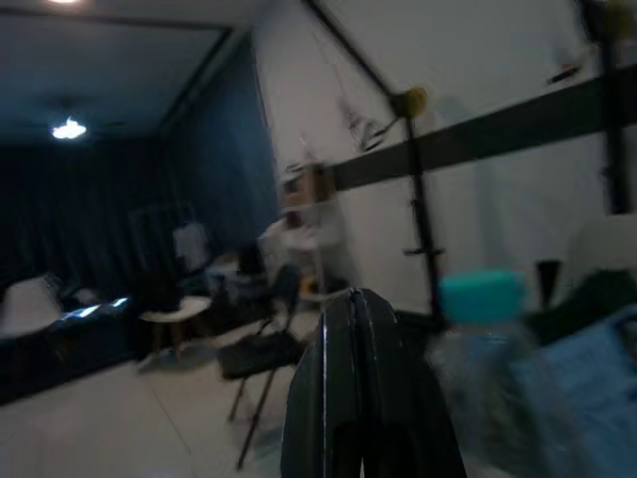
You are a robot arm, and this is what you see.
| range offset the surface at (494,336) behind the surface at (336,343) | 6 centimeters |
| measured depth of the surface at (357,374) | 8 centimeters |
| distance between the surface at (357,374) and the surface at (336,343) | 1 centimeter |
